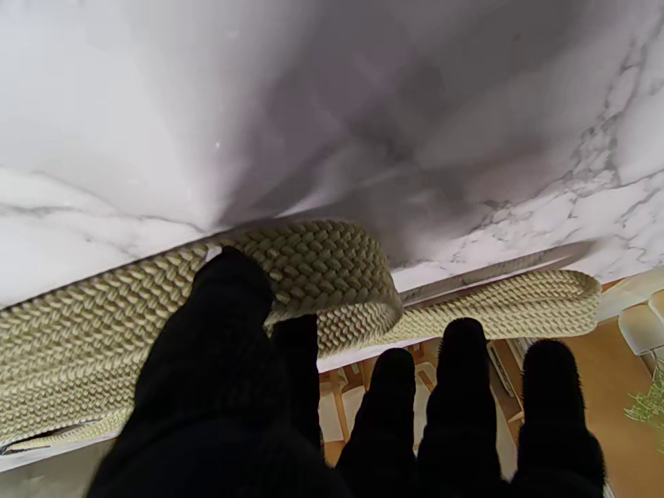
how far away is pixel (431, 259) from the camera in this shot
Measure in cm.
About 19.3 centimeters.

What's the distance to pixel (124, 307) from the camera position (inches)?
About 5.0 inches.

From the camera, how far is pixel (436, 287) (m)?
About 0.234 meters.

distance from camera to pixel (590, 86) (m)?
About 0.102 meters.

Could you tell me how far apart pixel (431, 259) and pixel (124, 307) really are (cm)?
About 13.7 centimeters.

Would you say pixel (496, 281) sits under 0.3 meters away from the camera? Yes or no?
Yes.

